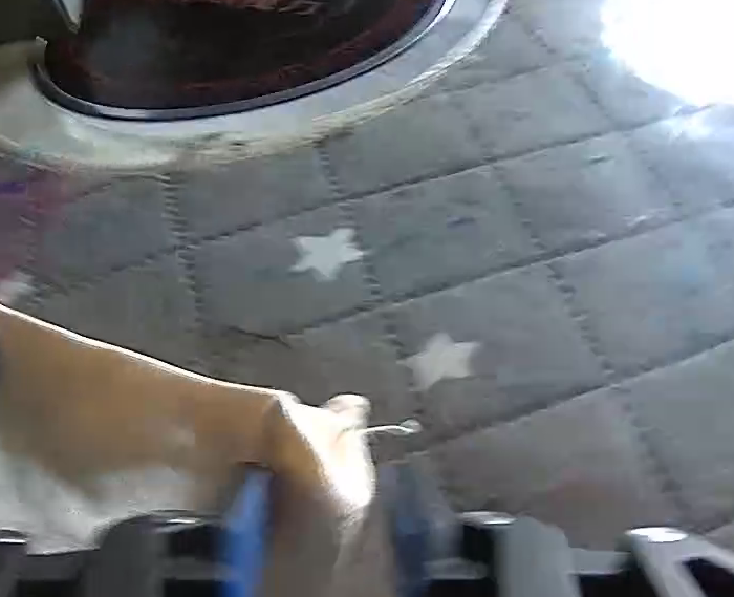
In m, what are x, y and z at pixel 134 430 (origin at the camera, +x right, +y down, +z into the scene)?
(-0.059, 0.034, 0.193)

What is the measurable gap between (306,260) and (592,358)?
0.099 m

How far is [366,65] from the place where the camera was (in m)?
0.346

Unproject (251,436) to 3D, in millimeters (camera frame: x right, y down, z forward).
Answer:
(-24, 29, 161)

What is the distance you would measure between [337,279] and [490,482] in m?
0.087

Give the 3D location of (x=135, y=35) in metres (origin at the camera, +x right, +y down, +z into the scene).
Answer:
(-0.124, -0.143, 0.394)

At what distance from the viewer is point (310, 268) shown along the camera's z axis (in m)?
0.259

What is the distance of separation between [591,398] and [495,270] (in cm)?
5.7

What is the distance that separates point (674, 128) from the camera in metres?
0.293

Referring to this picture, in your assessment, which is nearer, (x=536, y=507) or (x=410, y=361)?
(x=536, y=507)

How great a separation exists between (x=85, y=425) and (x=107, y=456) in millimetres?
12

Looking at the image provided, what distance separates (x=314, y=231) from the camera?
0.271 m

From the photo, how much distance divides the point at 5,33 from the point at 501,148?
0.279 metres

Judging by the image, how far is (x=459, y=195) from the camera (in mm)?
277

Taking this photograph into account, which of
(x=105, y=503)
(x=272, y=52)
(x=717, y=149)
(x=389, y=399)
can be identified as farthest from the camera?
(x=272, y=52)

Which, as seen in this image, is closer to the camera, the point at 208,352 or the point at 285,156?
the point at 208,352

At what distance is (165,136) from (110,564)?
26.6cm

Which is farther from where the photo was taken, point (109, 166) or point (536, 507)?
point (109, 166)

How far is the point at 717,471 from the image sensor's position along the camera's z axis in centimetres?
19.4

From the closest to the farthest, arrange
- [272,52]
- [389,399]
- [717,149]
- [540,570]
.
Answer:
[540,570]
[389,399]
[717,149]
[272,52]

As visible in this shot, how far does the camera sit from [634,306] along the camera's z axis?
0.771ft

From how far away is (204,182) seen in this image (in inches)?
11.65

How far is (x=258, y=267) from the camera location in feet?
0.858
